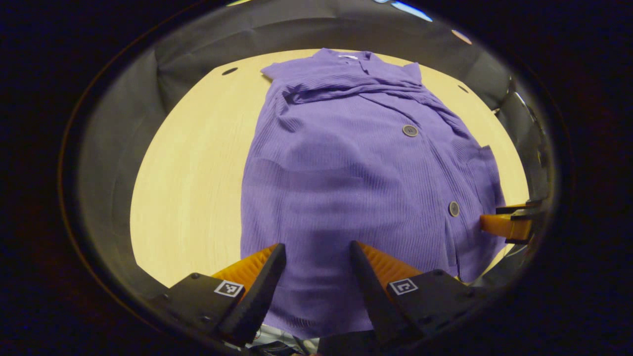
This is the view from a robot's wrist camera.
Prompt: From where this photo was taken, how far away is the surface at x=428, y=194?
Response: Roughly 15 centimeters from the viewpoint.

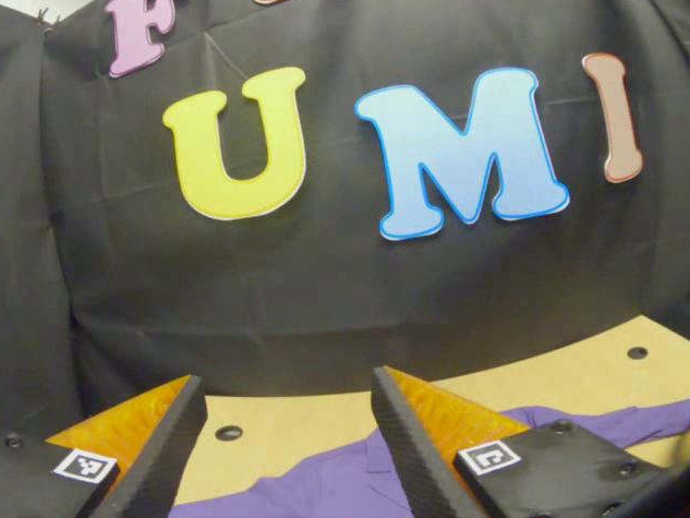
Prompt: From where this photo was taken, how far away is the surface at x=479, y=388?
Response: Roughly 68 centimeters from the viewpoint.

